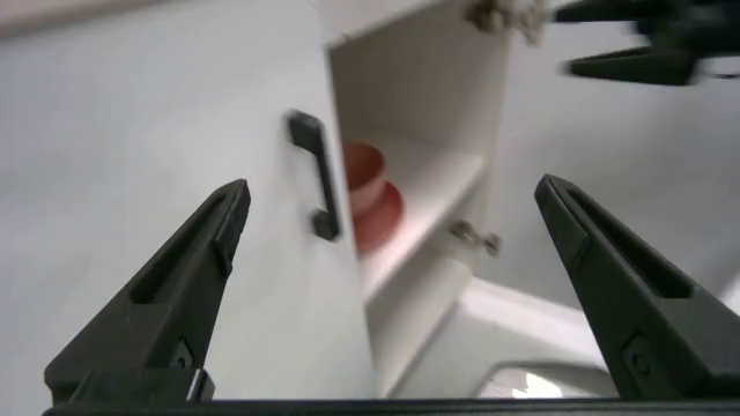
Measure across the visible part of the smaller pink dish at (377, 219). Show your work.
Physical span ≈ 4.6 cm
Edge pixels: (369, 211), (392, 233)
Span in pixels = √((392 - 369)² + (233 - 211)²) = 32 px
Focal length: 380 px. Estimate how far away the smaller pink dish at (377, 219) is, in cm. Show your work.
Distance from the camera = focal length × physical span / span in pixels = 380 × 4.6 / 32 = 54.6 cm
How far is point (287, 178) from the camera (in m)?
0.253
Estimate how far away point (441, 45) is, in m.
0.578
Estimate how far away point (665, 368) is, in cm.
7.3
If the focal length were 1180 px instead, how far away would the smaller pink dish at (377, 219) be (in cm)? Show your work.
Distance from the camera = focal length × physical span / span in pixels = 1180 × 4.6 / 32 = 169.6 cm
